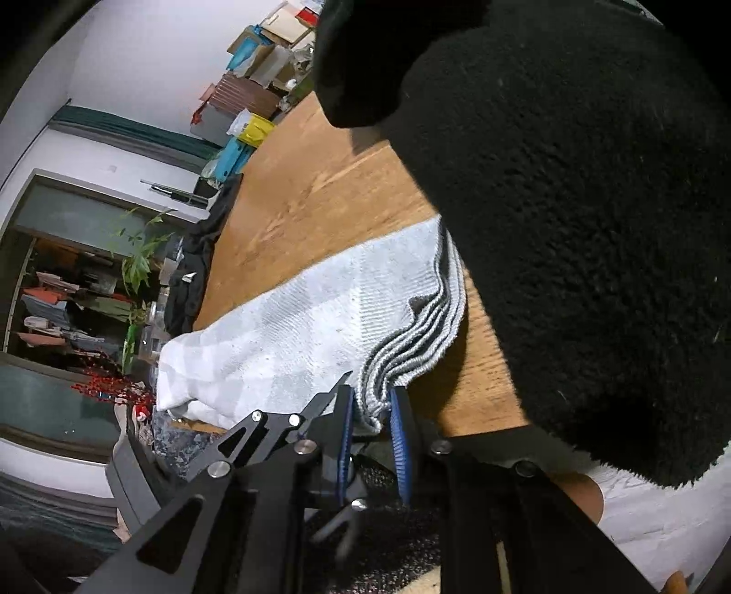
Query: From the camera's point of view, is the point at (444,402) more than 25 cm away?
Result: No
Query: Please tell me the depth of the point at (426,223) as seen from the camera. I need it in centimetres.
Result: About 16.4 cm
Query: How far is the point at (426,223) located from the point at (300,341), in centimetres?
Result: About 12.2 cm
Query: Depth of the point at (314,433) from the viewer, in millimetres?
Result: About 82 mm
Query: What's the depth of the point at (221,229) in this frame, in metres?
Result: About 0.596 m
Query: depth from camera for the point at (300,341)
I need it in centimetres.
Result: About 20.4 cm
